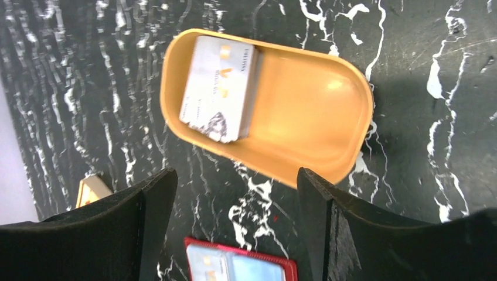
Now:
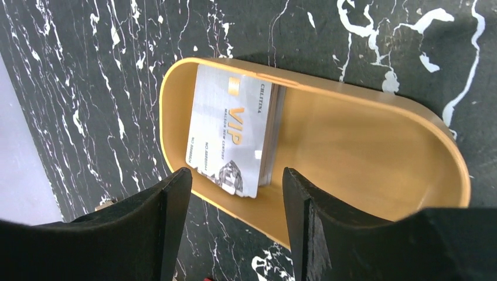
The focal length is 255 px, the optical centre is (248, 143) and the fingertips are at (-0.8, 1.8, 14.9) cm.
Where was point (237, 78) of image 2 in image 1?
[227, 45]
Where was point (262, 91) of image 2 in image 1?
[246, 54]
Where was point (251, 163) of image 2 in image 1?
[235, 111]
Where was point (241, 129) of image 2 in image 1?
[228, 85]
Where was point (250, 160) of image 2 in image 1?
[233, 109]
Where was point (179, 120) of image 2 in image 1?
[177, 84]
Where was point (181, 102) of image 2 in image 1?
[180, 68]
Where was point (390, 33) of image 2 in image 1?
[332, 19]
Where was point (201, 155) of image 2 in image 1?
[193, 111]
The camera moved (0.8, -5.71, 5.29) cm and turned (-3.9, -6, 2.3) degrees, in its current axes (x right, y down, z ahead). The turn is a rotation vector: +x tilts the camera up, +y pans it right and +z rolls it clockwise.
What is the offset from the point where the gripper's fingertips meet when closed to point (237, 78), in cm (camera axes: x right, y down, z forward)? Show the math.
In image 1: (227, 45)
Lens distortion: small
Without the rotation = (227, 45) rotated by (3.9, 6, -2.3) degrees = (249, 25)
Parallax in y = 25 − 78 = -53 px
Pixels from centre = 25 − 143 = -118 px
Depth = (focal length × move down − pixels from centre × move ahead) ÷ parallax = (255 × (-5.71) − (-118) × 5.29) ÷ (-53) = (-1456.05 − (-624.22)) ÷ (-53) = -831.83 ÷ (-53) = 15.7 cm
Right of the camera = (x − centre x) × depth ÷ focal length = (237 − 248) × 15.7 ÷ 255 = -0.7 cm
Down from the camera = (y − centre y) × depth ÷ focal length = (78 − 143) × 15.7 ÷ 255 = -4.0 cm
Offset = (right, down, depth) − fingertips = (-0.7, -4.0, 15.7) − (-0.8, 1.8, 14.9) = (0.1, -5.8, 0.8) cm
Would the fingertips close on that exact spot? no
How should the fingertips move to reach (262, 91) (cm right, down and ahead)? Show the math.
In image 1: (246, 54)
Lens distortion: small
Without the rotation = (246, 54) rotated by (3.9, 6, -2.3) degrees = (269, 33)
Parallax in y = 33 − 91 = -58 px
Pixels from centre = 33 − 143 = -110 px
Depth = (focal length × move down − pixels from centre × move ahead) ÷ parallax = (255 × (-5.71) − (-110) × 5.29) ÷ (-58) = (-1456.05 − (-581.9)) ÷ (-58) = -874.15 ÷ (-58) = 15.1 cm
Right of the camera = (x − centre x) × depth ÷ focal length = (262 − 248) × 15.1 ÷ 255 = 0.8 cm
Down from the camera = (y − centre y) × depth ÷ focal length = (91 − 143) × 15.1 ÷ 255 = -3.1 cm
Offset = (right, down, depth) − fingertips = (0.8, -3.1, 15.1) − (-0.8, 1.8, 14.9) = (1.6, -4.9, 0.2) cm
Would the fingertips close on that exact spot? no
